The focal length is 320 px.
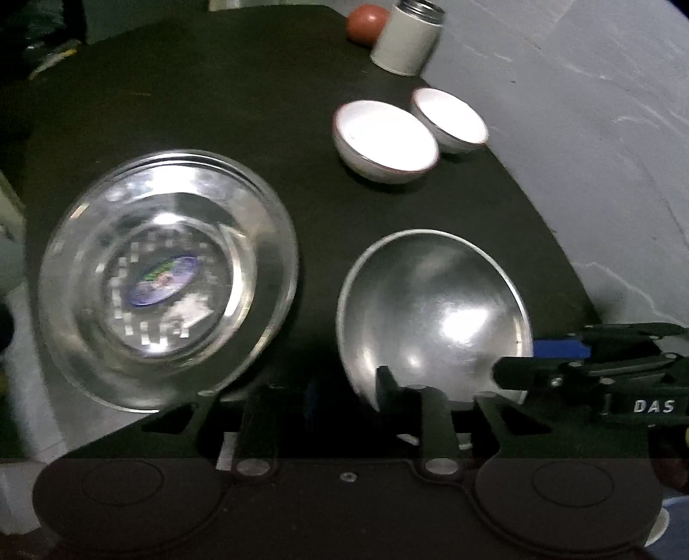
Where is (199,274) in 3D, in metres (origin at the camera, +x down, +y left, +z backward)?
(-0.012, 0.090, -0.177)

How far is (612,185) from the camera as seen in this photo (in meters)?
0.228

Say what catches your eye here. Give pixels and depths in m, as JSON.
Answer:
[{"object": "white canister", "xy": [409, 36], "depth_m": 0.287}, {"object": "steel bowl", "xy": [435, 310], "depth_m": 0.193}, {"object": "grey wall", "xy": [581, 129], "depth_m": 0.230}, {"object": "red-orange ball", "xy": [366, 23], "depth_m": 0.310}, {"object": "dark table", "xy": [258, 107], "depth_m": 0.252}, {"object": "steel plate", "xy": [168, 280], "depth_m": 0.171}]

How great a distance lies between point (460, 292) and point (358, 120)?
170 millimetres

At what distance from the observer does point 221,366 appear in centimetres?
14.8

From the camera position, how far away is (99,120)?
20.1 centimetres

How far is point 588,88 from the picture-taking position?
19.7 centimetres

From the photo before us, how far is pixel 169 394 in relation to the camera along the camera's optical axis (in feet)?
0.434

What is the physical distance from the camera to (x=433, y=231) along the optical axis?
185 millimetres

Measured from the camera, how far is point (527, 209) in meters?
0.312

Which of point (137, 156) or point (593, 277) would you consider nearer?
point (137, 156)

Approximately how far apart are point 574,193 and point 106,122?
1.567ft

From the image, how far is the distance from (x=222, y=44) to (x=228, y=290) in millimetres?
330

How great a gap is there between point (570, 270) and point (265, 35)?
1.566 ft

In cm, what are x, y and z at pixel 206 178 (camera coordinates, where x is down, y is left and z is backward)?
(-7.5, 9.2, -18.3)

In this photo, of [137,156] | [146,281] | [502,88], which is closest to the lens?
[146,281]

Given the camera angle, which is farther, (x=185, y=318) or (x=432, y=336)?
(x=432, y=336)

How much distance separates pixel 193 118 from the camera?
0.229 metres
